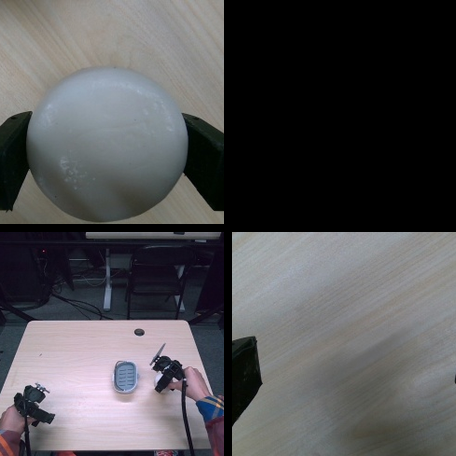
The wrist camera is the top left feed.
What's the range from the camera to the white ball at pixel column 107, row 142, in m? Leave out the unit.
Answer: 0.073
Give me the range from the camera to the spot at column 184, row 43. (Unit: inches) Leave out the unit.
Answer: 6.1
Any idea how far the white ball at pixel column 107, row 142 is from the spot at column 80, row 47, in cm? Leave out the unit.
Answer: 9.3
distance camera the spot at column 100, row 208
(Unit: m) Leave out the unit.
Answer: 0.078
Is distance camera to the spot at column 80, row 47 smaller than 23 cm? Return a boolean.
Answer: True
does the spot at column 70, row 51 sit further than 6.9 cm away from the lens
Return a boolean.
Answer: True
